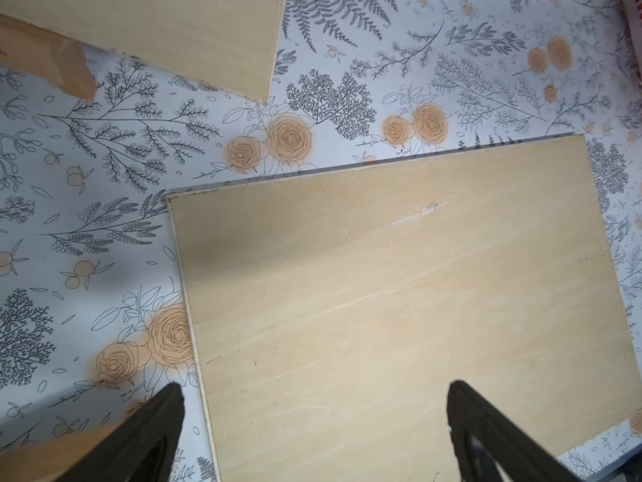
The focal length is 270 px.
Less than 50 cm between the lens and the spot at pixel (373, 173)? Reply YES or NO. YES
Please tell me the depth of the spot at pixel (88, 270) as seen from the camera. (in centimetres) 19 cm
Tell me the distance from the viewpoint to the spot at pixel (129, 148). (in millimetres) 201 mm
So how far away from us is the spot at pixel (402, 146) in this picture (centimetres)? 27 cm
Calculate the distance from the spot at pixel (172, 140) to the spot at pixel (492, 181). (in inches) 12 in
